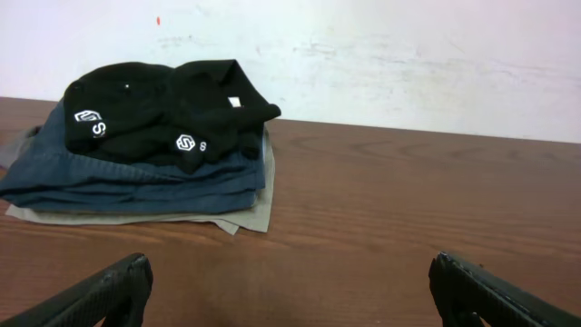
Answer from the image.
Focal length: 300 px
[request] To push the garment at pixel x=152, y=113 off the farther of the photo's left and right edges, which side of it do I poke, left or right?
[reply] left
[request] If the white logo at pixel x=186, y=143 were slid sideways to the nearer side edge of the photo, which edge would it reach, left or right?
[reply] left
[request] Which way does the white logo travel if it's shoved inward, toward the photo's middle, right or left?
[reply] right
